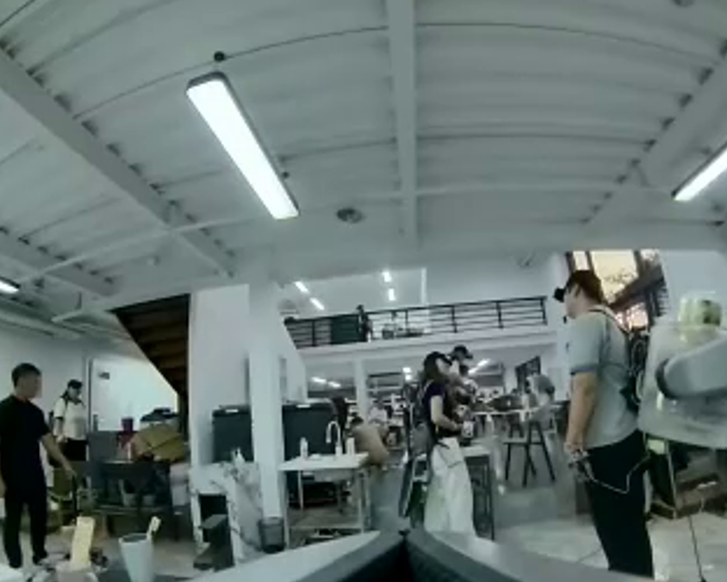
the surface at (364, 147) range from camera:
2.33 metres
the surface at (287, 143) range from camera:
2.25 metres
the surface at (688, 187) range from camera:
2.07 metres
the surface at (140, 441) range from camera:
3.04 metres
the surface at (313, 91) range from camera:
1.89 metres
